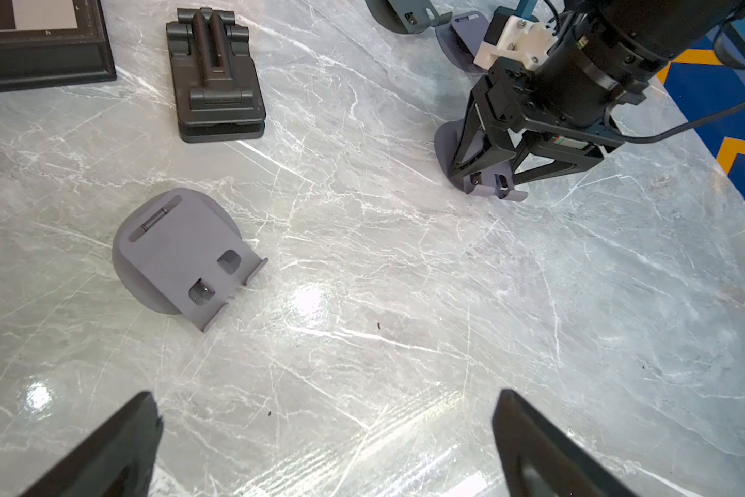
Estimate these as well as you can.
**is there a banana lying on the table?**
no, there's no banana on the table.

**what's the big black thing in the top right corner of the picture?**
a robot arm with a gripper

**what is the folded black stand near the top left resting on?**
a grey marbled surface

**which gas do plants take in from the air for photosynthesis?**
carbon dioxide

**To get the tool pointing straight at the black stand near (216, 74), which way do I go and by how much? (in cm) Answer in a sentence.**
The move is 8.7 cm left and 5.6 cm up.

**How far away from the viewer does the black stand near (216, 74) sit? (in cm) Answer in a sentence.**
It's 27.2 cm away.

